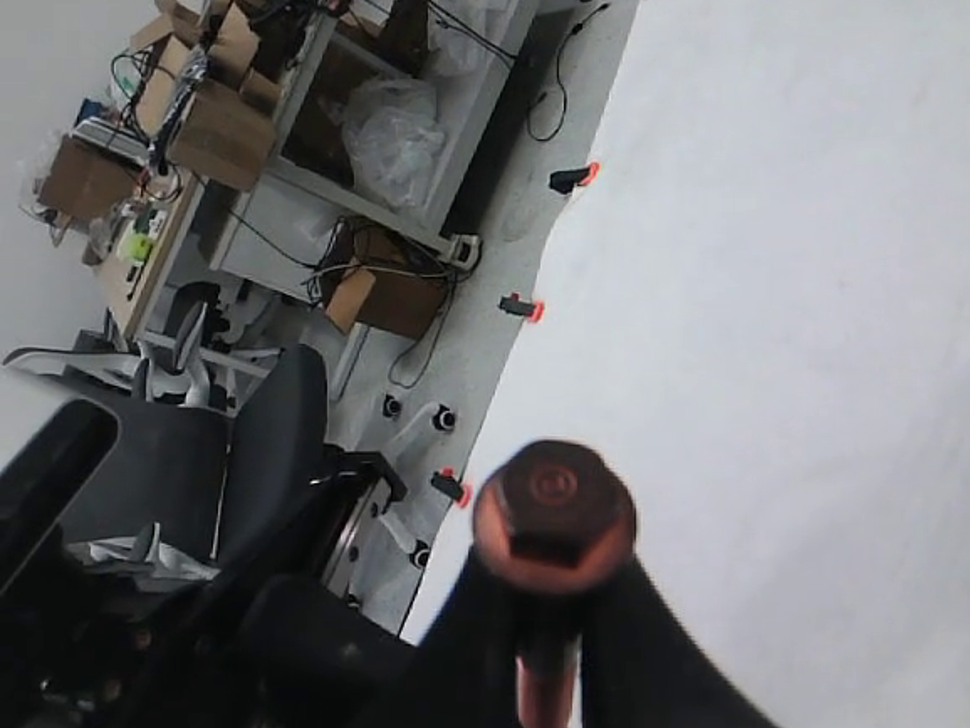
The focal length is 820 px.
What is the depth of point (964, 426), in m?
0.372
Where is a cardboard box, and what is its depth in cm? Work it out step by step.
Location: (84, 185)
Endpoints: (73, 217), (104, 152)
Size in the image = sqrt((104 - 73)**2 + (217 - 152)**2) = 72 px
Actual size ~ 22.4 cm
Depth = focal length * actual size / size in the image = 820 * 22.4 / 72 = 255.1 cm
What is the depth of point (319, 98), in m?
2.249
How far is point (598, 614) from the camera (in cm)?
9.3
